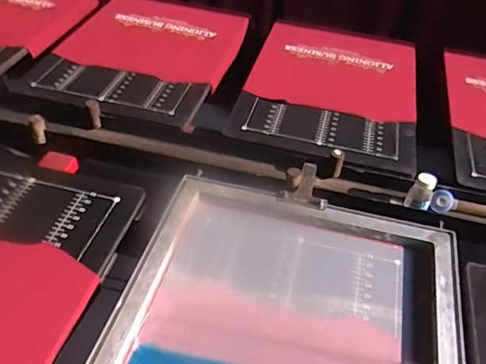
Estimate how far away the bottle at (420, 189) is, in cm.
82.4
